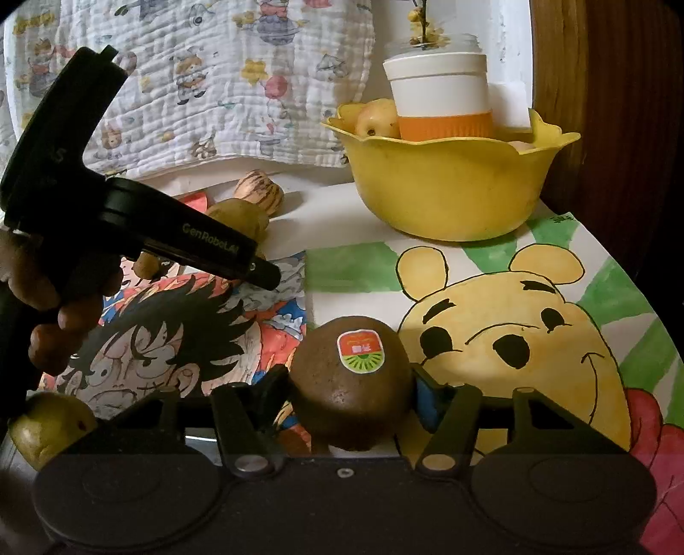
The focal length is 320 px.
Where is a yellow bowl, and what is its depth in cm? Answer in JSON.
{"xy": [459, 188], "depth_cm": 19.5}
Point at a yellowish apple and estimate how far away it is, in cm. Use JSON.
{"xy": [378, 120], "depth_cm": 25.3}
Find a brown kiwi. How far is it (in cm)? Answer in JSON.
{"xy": [352, 394], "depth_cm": 10.9}
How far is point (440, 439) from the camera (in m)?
0.07
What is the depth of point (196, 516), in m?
0.04
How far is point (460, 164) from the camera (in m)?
0.18
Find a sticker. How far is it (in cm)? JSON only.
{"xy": [362, 353], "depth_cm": 11.7}
